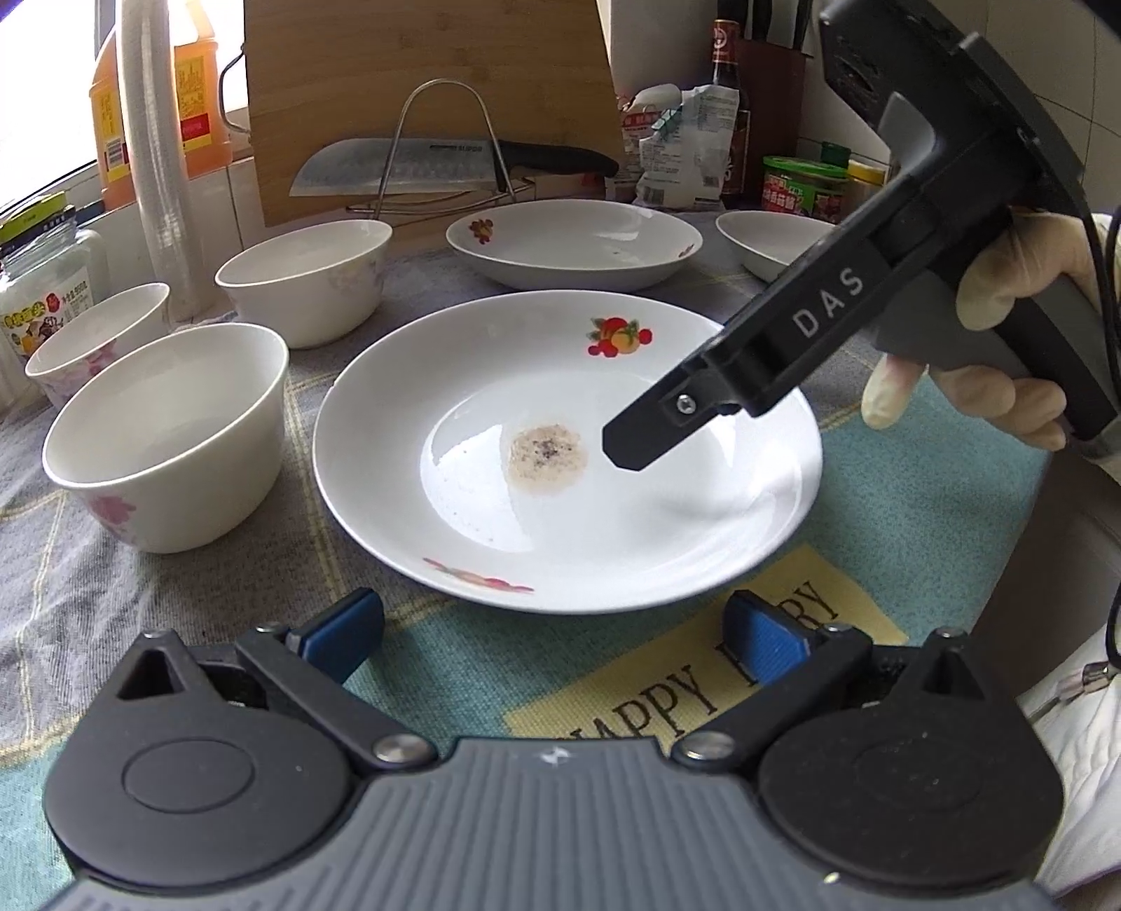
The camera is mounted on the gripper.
[request] With the camera turning leftward, would whatever is at the centre of the current view leave the shot later or earlier than the green-lidded jar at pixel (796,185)?
[reply] later
[request] To tow the green-lidded jar further from the centre of the photo, which side of it should the rope be tied to, left or right?
[reply] right
